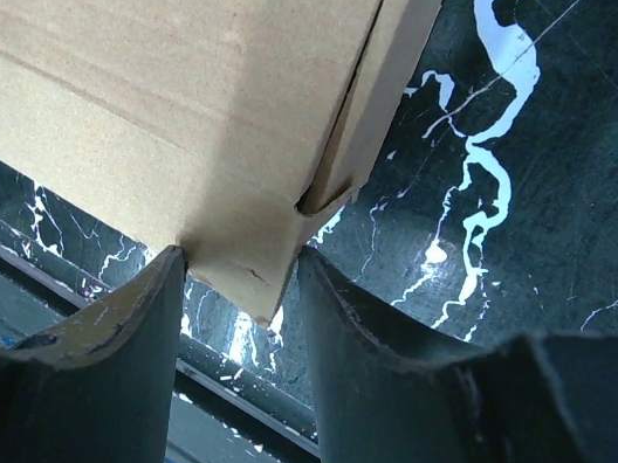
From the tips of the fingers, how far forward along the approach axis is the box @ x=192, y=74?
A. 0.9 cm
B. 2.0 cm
B.
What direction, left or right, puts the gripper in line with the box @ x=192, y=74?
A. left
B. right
A.
